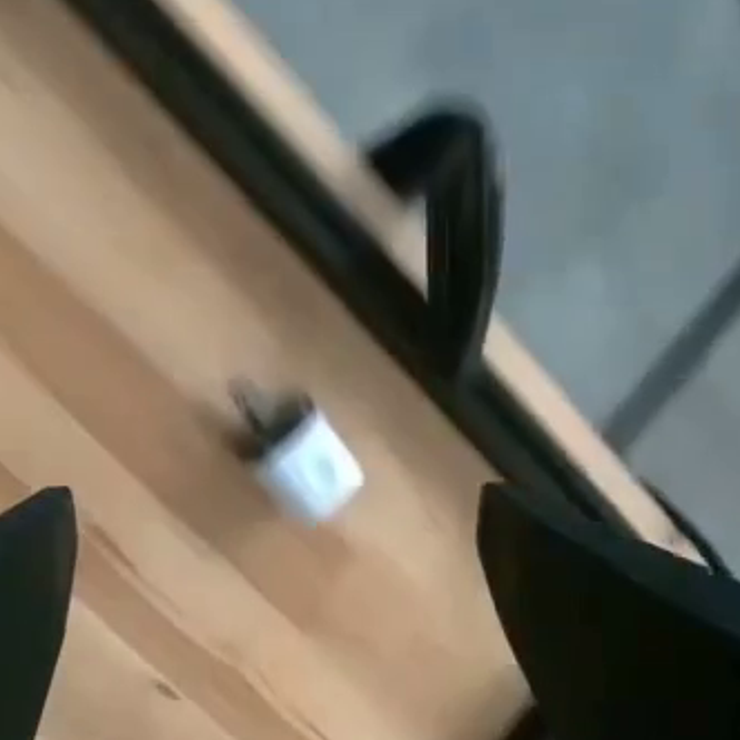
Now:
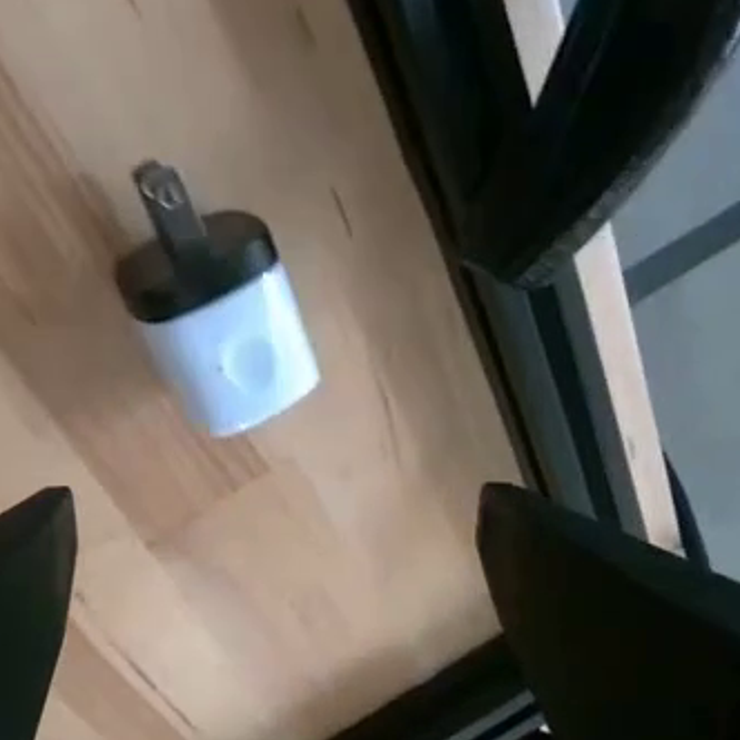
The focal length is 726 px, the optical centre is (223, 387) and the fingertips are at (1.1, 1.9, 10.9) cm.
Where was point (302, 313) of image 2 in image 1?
[342, 439]
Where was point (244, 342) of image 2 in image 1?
[313, 457]
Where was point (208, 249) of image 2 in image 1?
[279, 420]
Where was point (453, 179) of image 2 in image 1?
[400, 342]
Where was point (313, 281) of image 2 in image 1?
[343, 422]
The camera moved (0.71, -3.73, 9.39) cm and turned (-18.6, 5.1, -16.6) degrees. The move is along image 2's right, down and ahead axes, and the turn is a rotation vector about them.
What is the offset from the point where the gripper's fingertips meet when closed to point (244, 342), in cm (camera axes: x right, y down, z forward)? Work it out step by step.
In image 1: (313, 457)
Lens distortion: small
Corrected for the turn = (313, 457) rotated by (18.6, -5.1, 16.6) degrees = (260, 236)
Parallax in y = 236 − 342 = -106 px
Pixels from centre = 236 − 387 = -151 px
Depth = (focal length × move down − pixels from centre × move ahead) / parallax = (726 × (-3.73) − (-151) × 9.39) / (-106) = (-2707.98 − (-1417.89)) / (-106) = -1290.09 / (-106) = 12.2 cm
Right of the camera = (x − centre x) × depth / focal length = (244 − 223) × 12.2 / 726 = 0.4 cm
Down from the camera = (y − centre y) × depth / focal length = (342 − 387) × 12.2 / 726 = -0.8 cm
Offset = (right, down, depth) − fingertips = (0.4, -0.8, 12.2) − (1.1, 1.9, 10.9) = (-0.7, -2.7, 1.3) cm
Would the fingertips close on that exact spot? no
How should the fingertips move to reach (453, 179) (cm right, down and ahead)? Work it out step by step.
In image 1: (400, 342)
Lens distortion: small
Corrected for the turn = (400, 342) rotated by (18.6, -5.1, 16.6) degrees = (383, 146)
Parallax in x = 383 − 453 = -70 px
Pixels from centre = 383 − 223 = 160 px
Depth = (focal length × move right − pixels from centre × move ahead) / parallax = (726 × 0.71 − 160 × 9.39) / (-70) = (515.46 − 1502.4) / (-70) = -986.94 / (-70) = 14.1 cm
Right of the camera = (x − centre x) × depth / focal length = (453 − 223) × 14.1 / 726 = 4.5 cm
Down from the camera = (y − centre y) × depth / focal length = (179 − 387) × 14.1 / 726 = -4.0 cm
Offset = (right, down, depth) − fingertips = (4.5, -4.0, 14.1) − (1.1, 1.9, 10.9) = (3.4, -5.9, 3.2) cm
Would the fingertips close on that exact spot? no
